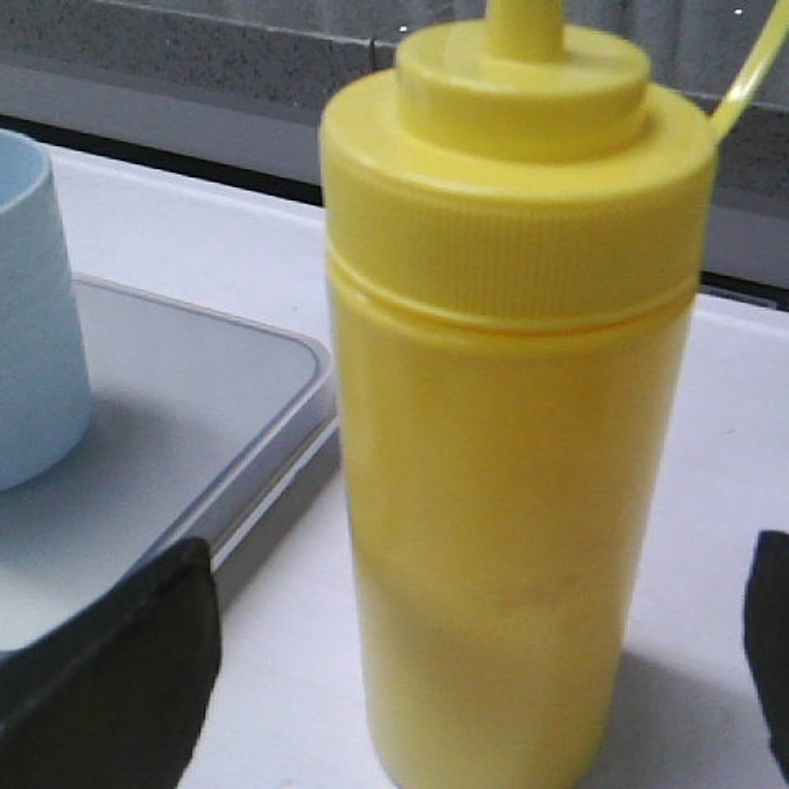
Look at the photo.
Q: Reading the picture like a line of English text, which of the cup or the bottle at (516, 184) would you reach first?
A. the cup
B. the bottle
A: A
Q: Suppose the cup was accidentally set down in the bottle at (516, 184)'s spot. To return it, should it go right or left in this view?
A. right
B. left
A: B
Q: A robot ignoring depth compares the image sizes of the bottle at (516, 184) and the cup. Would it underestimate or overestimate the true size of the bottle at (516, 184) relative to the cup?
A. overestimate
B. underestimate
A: A
